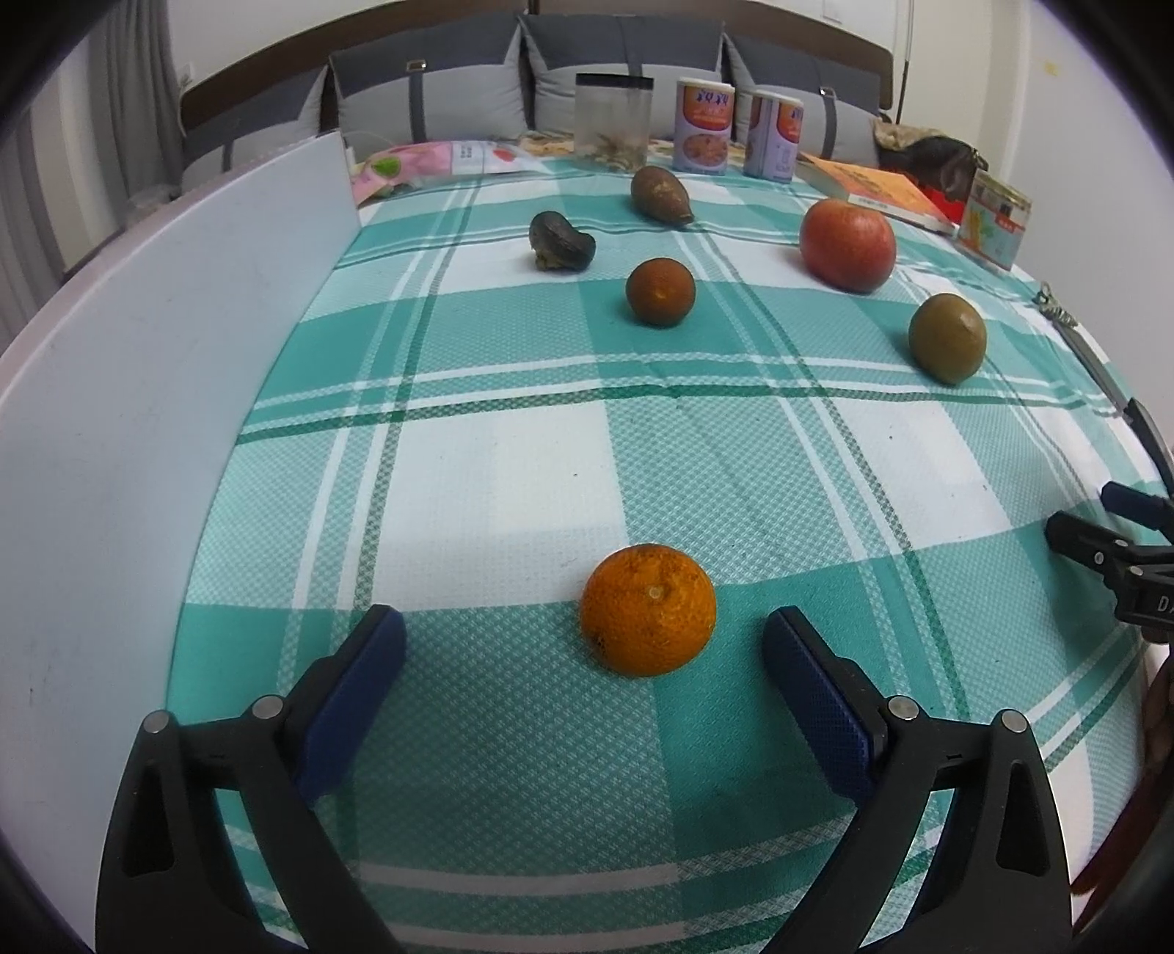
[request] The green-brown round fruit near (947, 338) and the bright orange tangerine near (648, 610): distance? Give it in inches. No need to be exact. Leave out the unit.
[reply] 8
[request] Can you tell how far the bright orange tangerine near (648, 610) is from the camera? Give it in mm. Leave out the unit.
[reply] 94
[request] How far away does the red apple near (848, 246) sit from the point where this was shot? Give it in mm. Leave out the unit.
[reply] 212
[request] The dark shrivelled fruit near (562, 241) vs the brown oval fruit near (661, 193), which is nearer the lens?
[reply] dark shrivelled fruit
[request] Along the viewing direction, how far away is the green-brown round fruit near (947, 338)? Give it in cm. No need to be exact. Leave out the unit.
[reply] 17
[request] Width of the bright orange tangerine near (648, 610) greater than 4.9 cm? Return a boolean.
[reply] false
